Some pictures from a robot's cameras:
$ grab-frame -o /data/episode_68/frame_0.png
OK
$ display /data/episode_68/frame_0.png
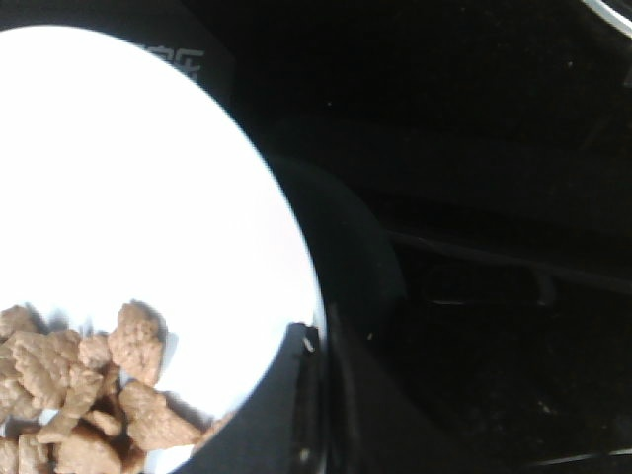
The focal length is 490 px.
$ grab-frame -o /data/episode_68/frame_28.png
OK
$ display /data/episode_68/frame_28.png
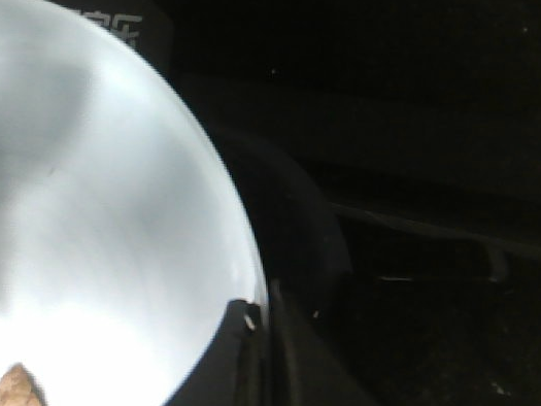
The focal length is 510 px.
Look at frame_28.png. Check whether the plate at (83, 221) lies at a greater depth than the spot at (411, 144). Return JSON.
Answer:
{"estimate": false}
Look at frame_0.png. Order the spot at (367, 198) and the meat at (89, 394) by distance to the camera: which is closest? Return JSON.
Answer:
{"estimate": "meat at (89, 394)"}
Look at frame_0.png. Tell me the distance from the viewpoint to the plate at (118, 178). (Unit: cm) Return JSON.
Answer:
{"estimate_cm": 14}
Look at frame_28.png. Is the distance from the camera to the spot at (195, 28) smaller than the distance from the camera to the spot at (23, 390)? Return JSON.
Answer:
{"estimate": false}
